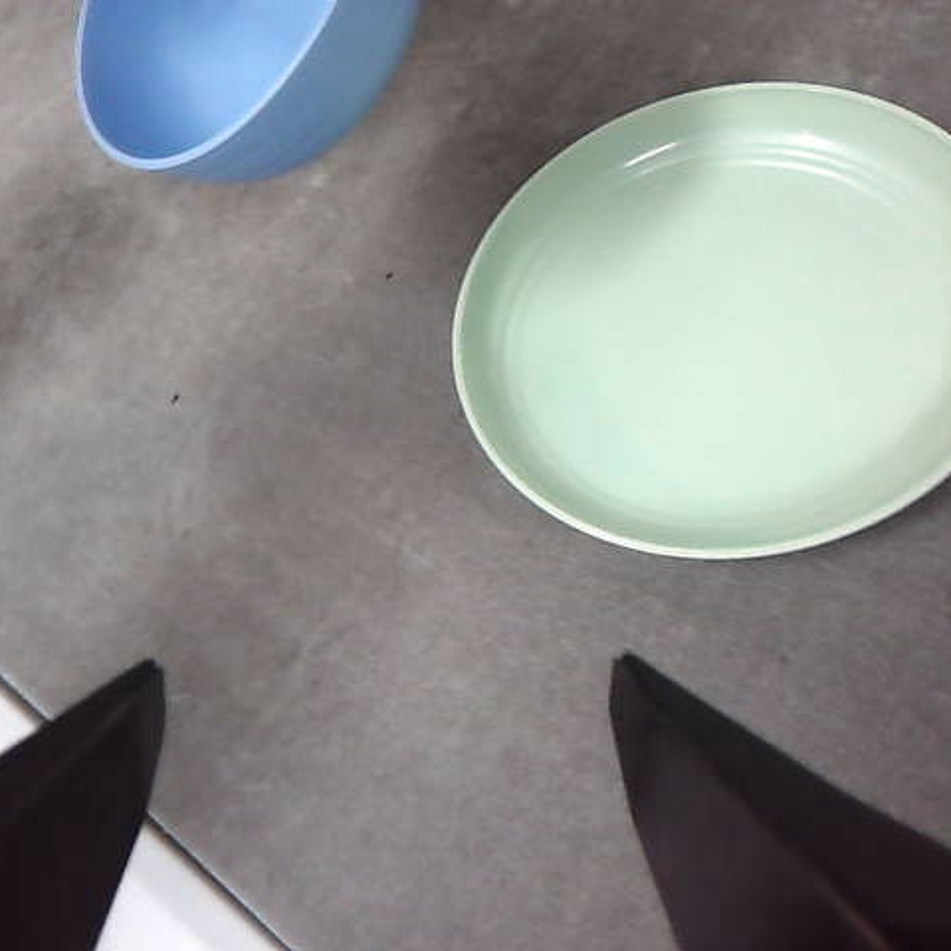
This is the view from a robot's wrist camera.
How far must the jaws travel forward to reach the level of the bowl @ (234, 82)? A rough figure will do. Answer in a sentence.
=> Along the gripper's pointing direction, the bowl @ (234, 82) lies ahead of the fingertips by 29 cm.
How far are the pincers' tips from the plate @ (738, 319)? A rough figure will do. Answer in a sentence.
=> The gap from the gripper tips to the plate @ (738, 319) is around 28 cm.
The bowl @ (234, 82) — how much sideways and how much up or down to line up? A rough figure will do. Answer in a sentence.
=> Getting the TCP in line with the bowl @ (234, 82) takes 6 cm to the left and 9 cm up.
